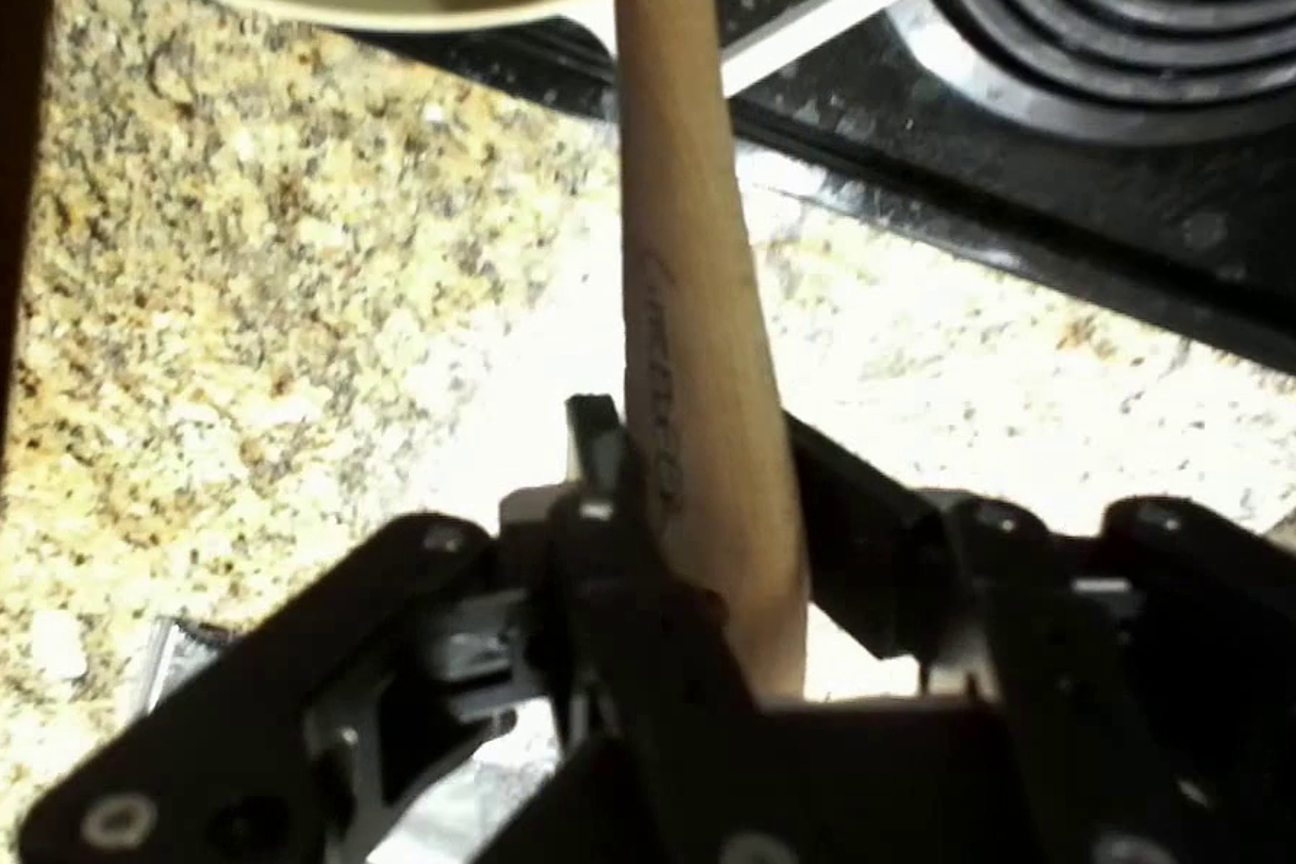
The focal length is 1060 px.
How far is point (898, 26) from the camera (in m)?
0.33
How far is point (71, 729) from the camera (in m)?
0.69
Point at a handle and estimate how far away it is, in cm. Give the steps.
Location: (686, 235)
Endpoints: (623, 284), (754, 265)
Size in pixels = √((754 - 623)² + (284 - 265)²) = 132 px
Physical size ≈ 1.8 cm
Depth = focal length × physical size / size in pixels = 1060 × 1.8 / 132 = 14.5 cm
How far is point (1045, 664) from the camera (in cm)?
9.1
